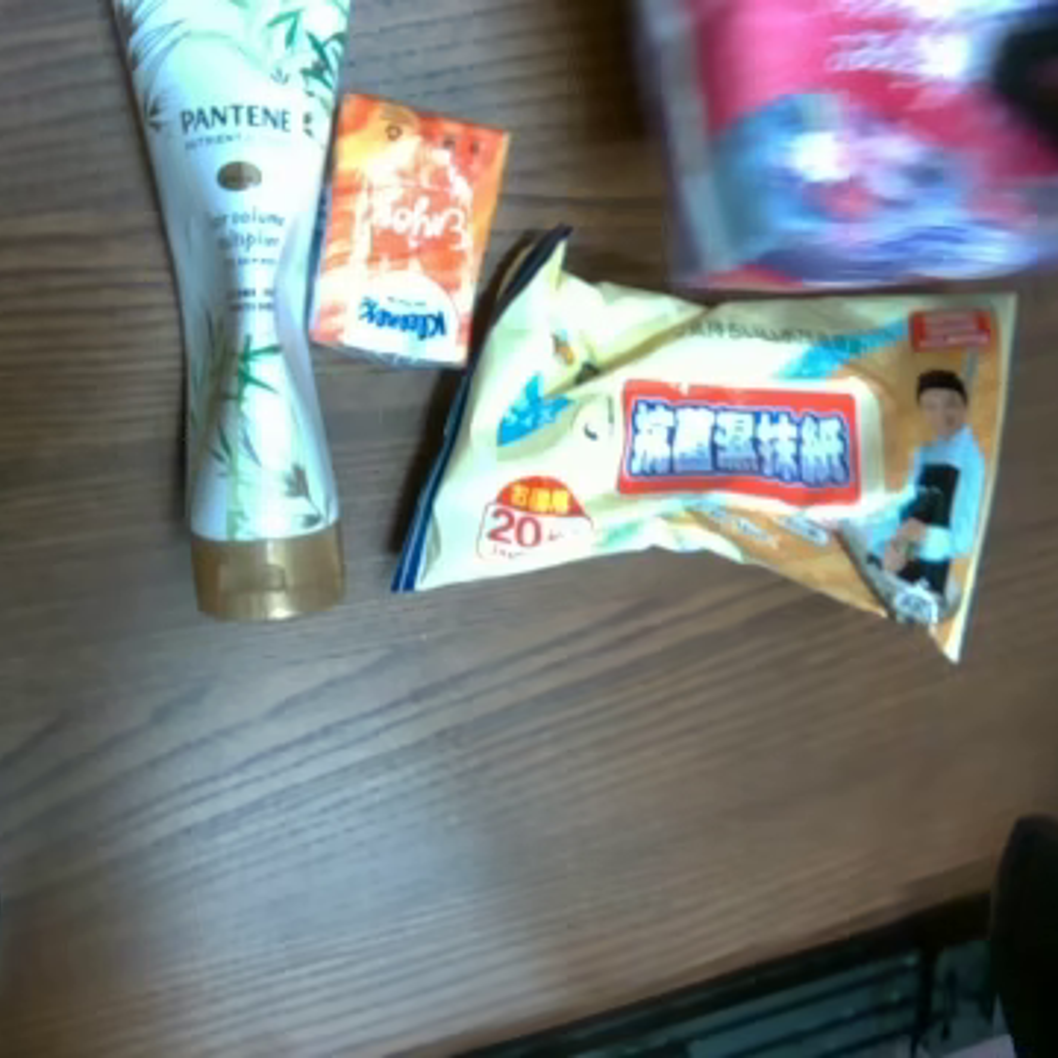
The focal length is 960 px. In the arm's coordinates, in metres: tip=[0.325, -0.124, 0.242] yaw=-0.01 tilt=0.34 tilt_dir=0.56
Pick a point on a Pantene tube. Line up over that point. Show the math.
Pantene tube: pixel (233, 63)
Spot straight below the gripper: (278, 466)
Gap right in the picture ≈ -0.007 m
Gap up in the picture ≈ 0.110 m
Picture right, in the arm's axes = (cos(yaw), sin(yaw)) = (cos(-0.01), sin(-0.01)) = (1.000, -0.010)
Picture up, in the arm's axes = (-sin(yaw), cos(yaw)) = (0.010, 1.000)
Move = gap right · picture right + gap up · picture up = -0.007 · (1.000, -0.010) + 0.110 · (0.010, 1.000) = (-0.006, 0.110) m
New position = tip + move = (0.325, -0.124) + (-0.006, 0.110) = (0.319, -0.014) m
Distance to move = √((-0.006)² + 0.110²) = 0.110 m
Lined up already (within 0.02 m)? 0.110 ≥ 0.02, so no
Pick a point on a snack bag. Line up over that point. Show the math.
Snack bag: pixel (756, 430)
Spot straight below the gripper: (278, 466)
Gap right in the picture ≈ 0.163 m
Gap up in the picture ≈ 0.004 m
Picture right, in the arm's axes = (cos(yaw), sin(yaw)) = (cos(-0.01), sin(-0.01)) = (1.000, -0.010)
Picture up, in the arm's axes = (-sin(yaw), cos(yaw)) = (0.010, 1.000)
Move = gap right · picture right + gap up · picture up = 0.163 · (1.000, -0.010) + 0.004 · (0.010, 1.000) = (0.163, 0.002) m
New position = tip + move = (0.325, -0.124) + (0.163, 0.002) = (0.488, -0.122) m
Distance to move = √(0.163² + 0.002²) = 0.163 m
Lined up already (within 0.02 m)? 0.163 ≥ 0.02, so no
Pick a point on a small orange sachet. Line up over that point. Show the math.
Small orange sachet: pixel (418, 160)
Spot straight below the gripper: (278, 466)
Gap right in the picture ≈ 0.047 m
Gap up in the picture ≈ 0.087 m
Picture right, in the arm's axes = (cos(yaw), sin(yaw)) = (cos(-0.01), sin(-0.01)) = (1.000, -0.010)
Picture up, in the arm's axes = (-sin(yaw), cos(yaw)) = (0.010, 1.000)
Move = gap right · picture right + gap up · picture up = 0.047 · (1.000, -0.010) + 0.087 · (0.010, 1.000) = (0.048, 0.087) m
New position = tip + move = (0.325, -0.124) + (0.048, 0.087) = (0.373, -0.037) m
Distance to move = √(0.048² + 0.087²) = 0.099 m
Lined up already (within 0.02 m)? 0.099 ≥ 0.02, so no
